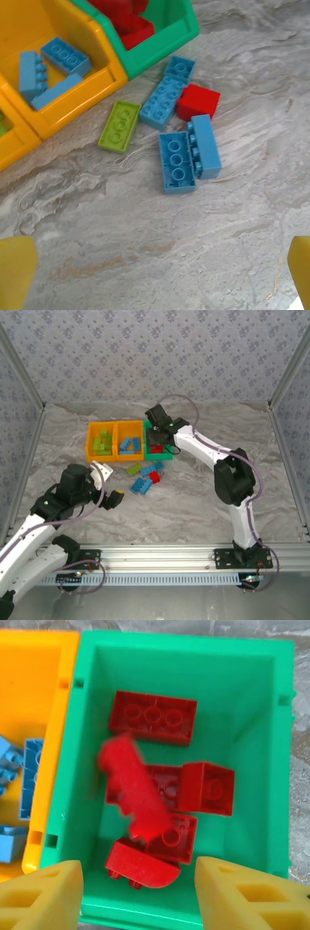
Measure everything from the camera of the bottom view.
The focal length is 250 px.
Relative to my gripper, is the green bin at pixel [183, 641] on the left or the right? right
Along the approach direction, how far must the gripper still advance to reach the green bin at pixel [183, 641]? approx. 0.091 meters
